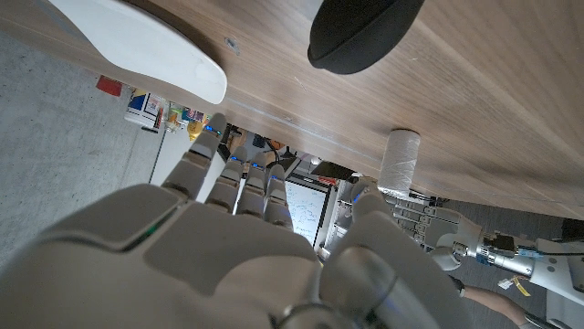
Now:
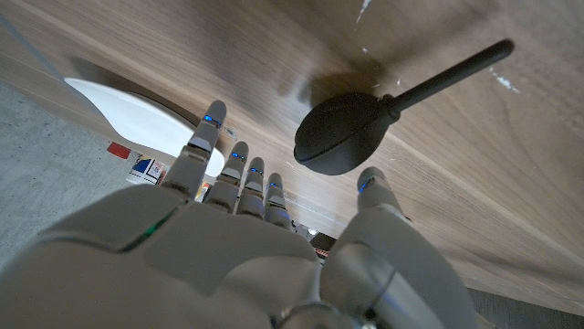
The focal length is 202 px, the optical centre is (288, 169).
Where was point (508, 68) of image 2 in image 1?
out of view
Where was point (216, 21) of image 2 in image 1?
out of view
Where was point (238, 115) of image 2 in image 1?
[241, 17]
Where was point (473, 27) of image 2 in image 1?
out of view
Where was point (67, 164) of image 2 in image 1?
[60, 105]
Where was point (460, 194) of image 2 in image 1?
[480, 96]
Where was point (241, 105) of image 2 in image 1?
[243, 0]
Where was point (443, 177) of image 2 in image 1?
[467, 76]
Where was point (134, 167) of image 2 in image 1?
[130, 105]
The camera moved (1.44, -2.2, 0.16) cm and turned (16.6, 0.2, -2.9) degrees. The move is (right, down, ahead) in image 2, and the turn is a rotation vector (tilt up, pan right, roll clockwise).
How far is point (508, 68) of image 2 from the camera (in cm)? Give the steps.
Match in image 1: out of view, so can't triangulate
Depth ≈ 10.2 cm
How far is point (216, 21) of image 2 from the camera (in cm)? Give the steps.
Match in image 1: out of view, so can't triangulate
Depth ≈ 13.6 cm
